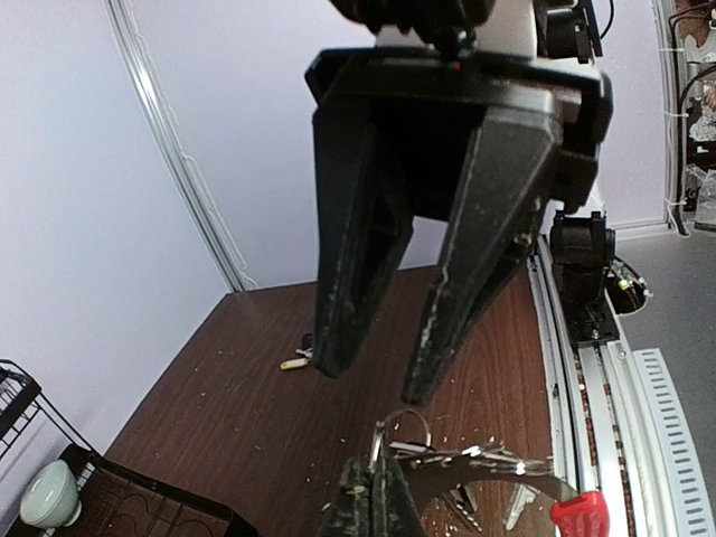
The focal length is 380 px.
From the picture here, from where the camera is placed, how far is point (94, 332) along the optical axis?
557 mm

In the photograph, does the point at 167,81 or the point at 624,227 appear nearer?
the point at 624,227

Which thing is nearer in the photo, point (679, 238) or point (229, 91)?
point (679, 238)

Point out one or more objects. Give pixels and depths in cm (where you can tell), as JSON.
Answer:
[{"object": "metal rail", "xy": [582, 369], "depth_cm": 40.7}, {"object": "keyring", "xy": [405, 432]}]

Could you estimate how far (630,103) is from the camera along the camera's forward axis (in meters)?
0.492

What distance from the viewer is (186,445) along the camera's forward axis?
49.2 centimetres

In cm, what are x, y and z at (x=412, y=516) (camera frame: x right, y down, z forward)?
(0.8, 4.6, 6.4)

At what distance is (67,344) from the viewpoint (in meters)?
0.501

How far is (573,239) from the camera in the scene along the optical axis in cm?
41.6

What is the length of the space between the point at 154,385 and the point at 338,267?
728 millimetres

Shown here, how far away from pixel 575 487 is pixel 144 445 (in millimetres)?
621

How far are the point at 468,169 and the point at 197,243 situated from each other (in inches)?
34.59

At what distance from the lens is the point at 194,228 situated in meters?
0.839

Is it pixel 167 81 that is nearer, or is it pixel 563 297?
pixel 563 297

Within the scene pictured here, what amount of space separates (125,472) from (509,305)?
61.3 cm

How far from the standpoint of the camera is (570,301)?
0.488 meters

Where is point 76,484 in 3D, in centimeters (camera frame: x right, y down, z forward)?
(-43.9, 30.7, 38.9)

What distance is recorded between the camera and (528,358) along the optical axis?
0.455 m
